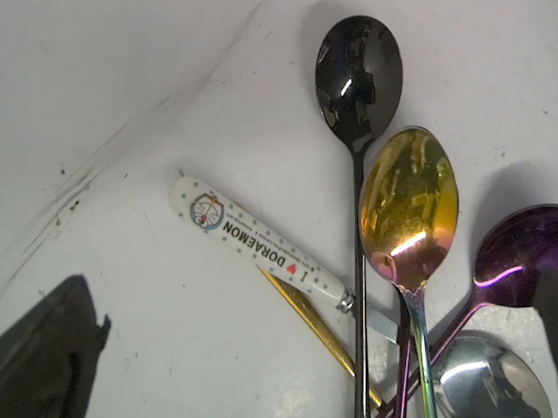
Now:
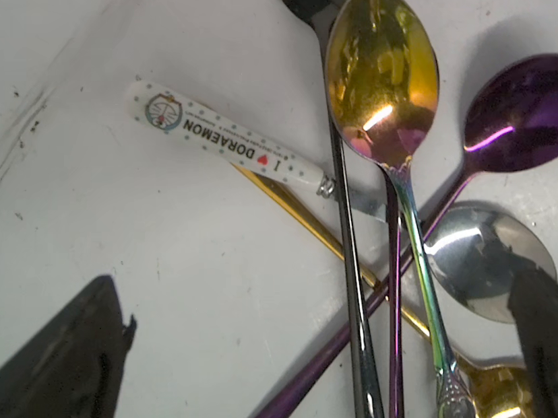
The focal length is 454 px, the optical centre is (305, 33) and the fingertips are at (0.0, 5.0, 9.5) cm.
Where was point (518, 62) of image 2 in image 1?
[531, 208]
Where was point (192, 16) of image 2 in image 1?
[240, 121]
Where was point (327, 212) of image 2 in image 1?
[342, 326]
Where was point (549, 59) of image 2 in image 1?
out of view
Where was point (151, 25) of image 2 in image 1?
[201, 124]
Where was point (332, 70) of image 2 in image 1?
[369, 198]
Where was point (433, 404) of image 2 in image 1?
out of view
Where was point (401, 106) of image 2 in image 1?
[427, 240]
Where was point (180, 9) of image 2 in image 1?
[230, 113]
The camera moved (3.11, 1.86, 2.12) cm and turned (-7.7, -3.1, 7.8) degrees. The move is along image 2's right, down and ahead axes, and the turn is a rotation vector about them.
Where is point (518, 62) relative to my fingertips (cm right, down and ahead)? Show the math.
Same point in image 1: (531, 208)
Lens distortion: small
Without the rotation = (531, 208) rotated by (7.7, 3.1, -7.8) degrees = (571, 112)
Shift in x = 571 − 518 = 53 px
Pixels from centre = 571 − 305 = 266 px
Depth = (focal length × move right − pixels from centre × move ahead) ÷ shift = (454 × 3.11 − 266 × 2.12) ÷ 53 = (1411.94 − 563.92) ÷ 53 = 848.02 ÷ 53 = 16.0 cm
Right of the camera = (x − centre x) × depth ÷ focal length = (518 − 305) × 16.0 ÷ 454 = 7.5 cm
Down from the camera = (y − centre y) × depth ÷ focal length = (62 − 33) × 16.0 ÷ 454 = 1.0 cm
Offset = (right, down, depth) − fingertips = (7.5, 1.0, 16.0) − (0.0, 5.0, 9.5) = (7.5, -4.0, 6.5) cm
Would the fingertips close on that exact spot? no
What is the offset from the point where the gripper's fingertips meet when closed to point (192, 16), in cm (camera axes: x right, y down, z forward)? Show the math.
Same point in image 1: (240, 121)
Lens distortion: small
Without the rotation = (240, 121) rotated by (7.7, 3.1, -7.8) degrees = (274, 65)
Shift in x = 274 − 192 = 82 px
Pixels from centre = 274 − 305 = -31 px
Depth = (focal length × move right − pixels from centre × move ahead) ÷ shift = (454 × 3.11 − (-31) × 2.12) ÷ 82 = (1411.94 − (-65.72)) ÷ 82 = 1477.66 ÷ 82 = 18.0 cm
Right of the camera = (x − centre x) × depth ÷ focal length = (192 − 305) × 18.0 ÷ 454 = -4.5 cm
Down from the camera = (y − centre y) × depth ÷ focal length = (16 − 33) × 18.0 ÷ 454 = -0.7 cm
Offset = (right, down, depth) − fingertips = (-4.5, -0.7, 18.0) − (0.0, 5.0, 9.5) = (-4.5, -5.7, 8.5) cm
Would the fingertips close on that exact spot? no
